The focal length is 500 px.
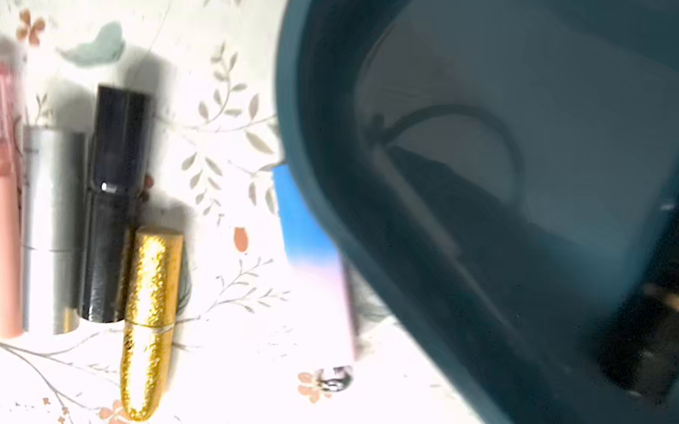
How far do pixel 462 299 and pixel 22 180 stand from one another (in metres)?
0.18

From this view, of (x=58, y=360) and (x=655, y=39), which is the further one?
(x=58, y=360)

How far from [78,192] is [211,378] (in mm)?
87

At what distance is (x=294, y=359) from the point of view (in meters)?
0.20

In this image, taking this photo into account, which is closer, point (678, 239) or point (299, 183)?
point (299, 183)

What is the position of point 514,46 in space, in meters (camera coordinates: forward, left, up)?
(0.178, -0.055, 0.049)

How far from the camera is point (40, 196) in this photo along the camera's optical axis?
170mm

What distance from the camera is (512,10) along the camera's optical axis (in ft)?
0.58

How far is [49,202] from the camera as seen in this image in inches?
6.75

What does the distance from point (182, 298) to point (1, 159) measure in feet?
0.28

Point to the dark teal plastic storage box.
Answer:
[318, 89]

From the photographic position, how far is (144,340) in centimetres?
17.8

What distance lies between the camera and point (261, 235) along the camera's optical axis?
0.19 meters

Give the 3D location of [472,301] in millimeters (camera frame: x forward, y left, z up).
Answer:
(184, -46, -30)

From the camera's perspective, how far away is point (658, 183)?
0.595ft

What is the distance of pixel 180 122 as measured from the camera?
7.37 inches

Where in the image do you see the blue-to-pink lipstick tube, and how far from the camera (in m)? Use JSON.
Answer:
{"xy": [308, 273], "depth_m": 0.172}

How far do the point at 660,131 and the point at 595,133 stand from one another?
1.9cm
